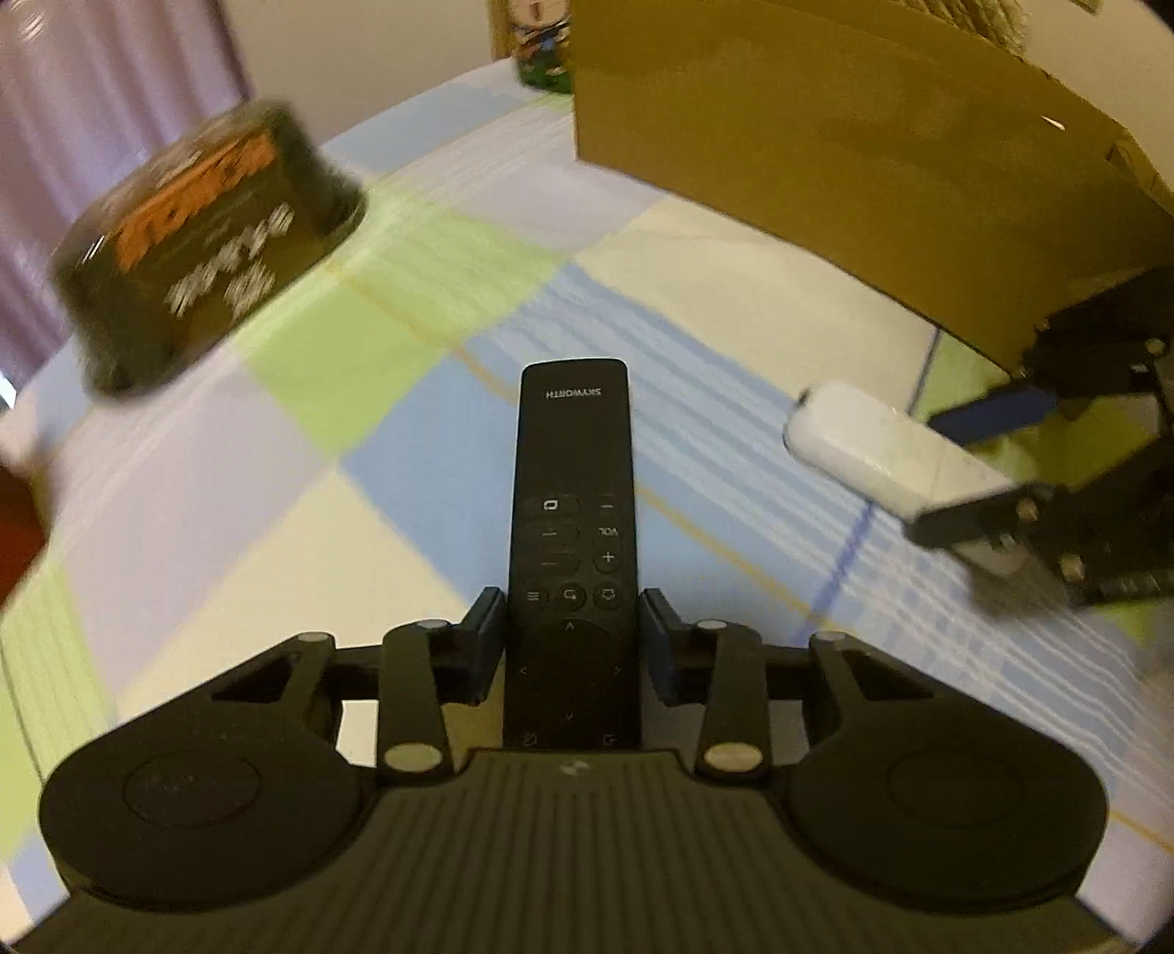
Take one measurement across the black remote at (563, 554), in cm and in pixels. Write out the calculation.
Real span ≈ 3.8 cm
Edge pixels: (509, 554), (637, 554)
Apparent span = 637 - 509 = 128 px
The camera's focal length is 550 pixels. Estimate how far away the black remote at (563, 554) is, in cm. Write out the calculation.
Depth = focal length · real span / apparent span = 550 · 3.8 / 128 = 16.3 cm
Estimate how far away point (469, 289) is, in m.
0.247
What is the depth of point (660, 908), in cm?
3.6
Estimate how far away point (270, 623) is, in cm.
16.6
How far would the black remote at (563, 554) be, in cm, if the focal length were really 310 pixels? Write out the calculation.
Depth = focal length · real span / apparent span = 310 · 3.8 / 128 = 9.2 cm
